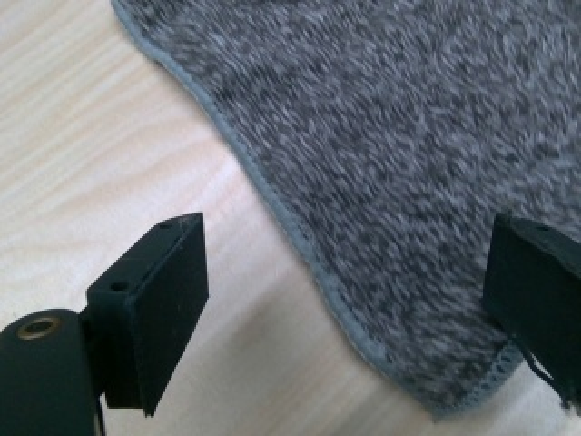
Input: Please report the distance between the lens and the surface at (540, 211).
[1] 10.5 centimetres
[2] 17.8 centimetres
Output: [1]
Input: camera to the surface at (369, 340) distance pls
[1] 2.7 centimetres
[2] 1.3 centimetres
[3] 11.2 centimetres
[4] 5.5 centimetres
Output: [3]
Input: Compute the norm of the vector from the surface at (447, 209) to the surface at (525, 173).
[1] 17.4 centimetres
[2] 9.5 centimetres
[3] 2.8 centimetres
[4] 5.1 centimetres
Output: [3]
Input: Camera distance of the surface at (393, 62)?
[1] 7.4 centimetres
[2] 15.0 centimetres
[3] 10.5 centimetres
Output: [2]
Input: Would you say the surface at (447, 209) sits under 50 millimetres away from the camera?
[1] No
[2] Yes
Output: [1]
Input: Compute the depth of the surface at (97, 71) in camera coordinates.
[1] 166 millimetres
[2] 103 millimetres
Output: [1]
